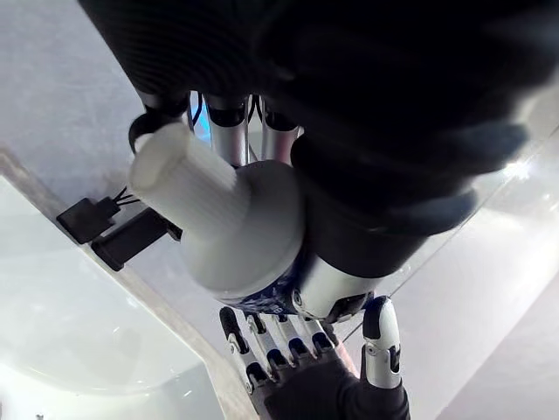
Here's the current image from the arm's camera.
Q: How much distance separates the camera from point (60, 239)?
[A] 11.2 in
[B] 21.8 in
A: [A] 11.2 in
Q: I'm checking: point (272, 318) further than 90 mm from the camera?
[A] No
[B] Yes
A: [B] Yes
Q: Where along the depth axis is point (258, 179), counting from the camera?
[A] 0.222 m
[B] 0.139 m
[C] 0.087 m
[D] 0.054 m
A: [C] 0.087 m
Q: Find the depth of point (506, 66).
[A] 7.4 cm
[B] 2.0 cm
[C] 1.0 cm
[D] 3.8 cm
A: [D] 3.8 cm
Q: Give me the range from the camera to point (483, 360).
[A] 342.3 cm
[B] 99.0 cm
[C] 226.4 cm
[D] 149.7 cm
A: [B] 99.0 cm
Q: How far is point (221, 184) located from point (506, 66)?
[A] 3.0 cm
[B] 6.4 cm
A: [B] 6.4 cm
